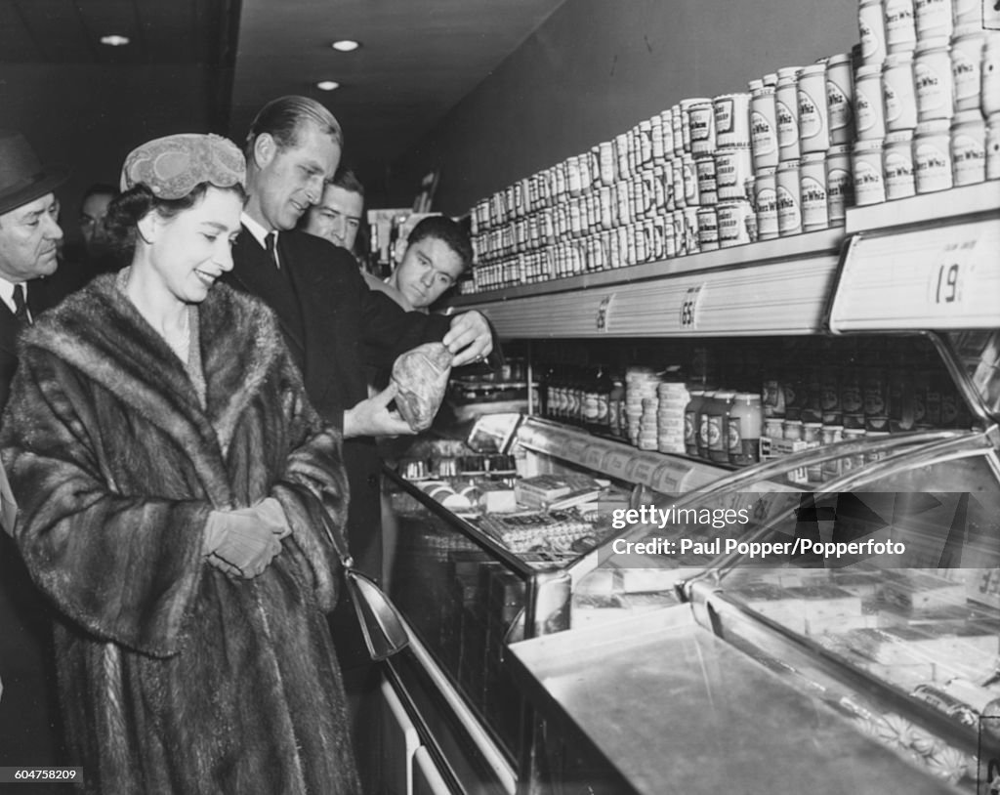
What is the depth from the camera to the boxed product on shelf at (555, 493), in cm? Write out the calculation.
Edge pixels: (514, 491), (607, 487)
Actual span across the view: about 27.2 cm
Span in pixels = sqrt((607 - 514)^2 + (491 - 487)^2) = 93 px
Focal length: about 940 px
Distance from the camera = focal length * actual span / span in pixels = 940 * 27.2 / 93 = 274.9 cm
